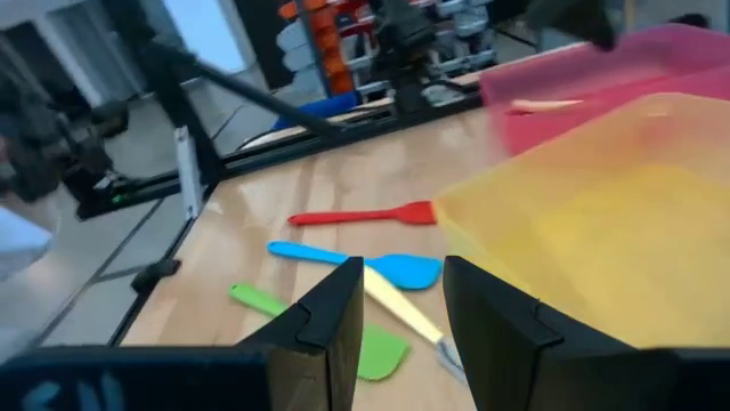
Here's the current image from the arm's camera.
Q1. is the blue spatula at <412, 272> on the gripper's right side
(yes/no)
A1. Yes.

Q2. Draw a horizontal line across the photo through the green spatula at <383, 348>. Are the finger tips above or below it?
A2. In the photo, the finger tips are above the green spatula at <383, 348>.

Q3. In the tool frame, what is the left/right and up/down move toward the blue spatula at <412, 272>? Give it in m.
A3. Shift 0.03 m to the right and 0.12 m down.

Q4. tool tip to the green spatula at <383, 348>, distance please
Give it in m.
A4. I'd put it at 0.19 m.

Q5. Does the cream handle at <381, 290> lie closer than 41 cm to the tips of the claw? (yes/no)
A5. Yes.

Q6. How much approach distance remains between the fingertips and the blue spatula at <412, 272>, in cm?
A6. Looks like 20 cm.

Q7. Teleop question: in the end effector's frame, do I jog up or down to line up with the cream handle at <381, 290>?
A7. For pointing at the cream handle at <381, 290>, the required vertical shift in the gripper frame is down.

